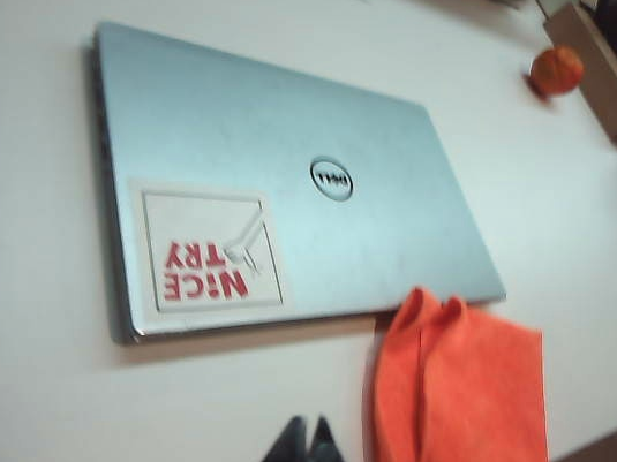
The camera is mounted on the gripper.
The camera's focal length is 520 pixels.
What lateral correction lines the TCP up with the orange rag at [460, 406]? [metres]
Maybe 0.079 m right.

how far r the fingers from the shut laptop at [271, 171]
[metres]
approx 0.301 m

How far is the orange rag at [460, 406] from where the picture was taken? [metres]
It's roughly 0.378 m from the lens.

